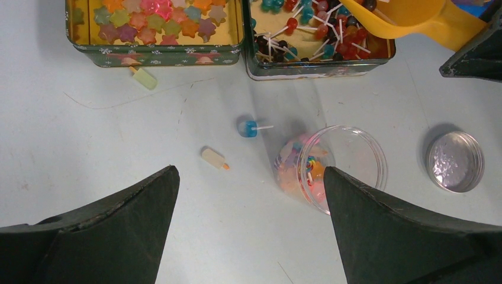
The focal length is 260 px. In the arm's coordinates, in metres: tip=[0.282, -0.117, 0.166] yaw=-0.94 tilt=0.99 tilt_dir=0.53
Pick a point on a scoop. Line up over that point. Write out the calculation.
Scoop: pixel (433, 18)
Where the gripper would land: (228, 170)
Gap right in the image ≈ 0.156 m
Gap up in the image ≈ 0.125 m
Image right, in the arm's axes = (cos(yaw), sin(yaw)) = (cos(-0.94), sin(-0.94)) = (0.590, -0.808)
Image up, in the arm's axes = (-sin(yaw), cos(yaw)) = (0.808, 0.590)
Move = gap right * image right + gap up * image up = 0.156 * (0.590, -0.808) + 0.125 * (0.808, 0.590) = (0.193, -0.052) m
New position = tip + move = (0.282, -0.117) + (0.193, -0.052) = (0.475, -0.169) m
Length of the move = sqrt(0.193^2 + (-0.052)^2) = 0.200 m
Lined up to begin with (within 0.02 m)? 0.200 >= 0.02, so no
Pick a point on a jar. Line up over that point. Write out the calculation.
Jar: pixel (340, 147)
Where the gripper would land: (228, 170)
Gap right in the image ≈ 0.147 m
Gap up in the image ≈ 0.030 m
Image right, in the arm's axes = (cos(yaw), sin(yaw)) = (cos(-0.94), sin(-0.94)) = (0.590, -0.808)
Image up, in the arm's axes = (-sin(yaw), cos(yaw)) = (0.808, 0.590)
Move = gap right * image right + gap up * image up = 0.147 * (0.590, -0.808) + 0.030 * (0.808, 0.590) = (0.111, -0.101) m
New position = tip + move = (0.282, -0.117) + (0.111, -0.101) = (0.393, -0.218) m
Length of the move = sqrt(0.111^2 + (-0.101)^2) = 0.150 m
Lined up to begin with (within 0.02 m)? 0.150 >= 0.02, so no
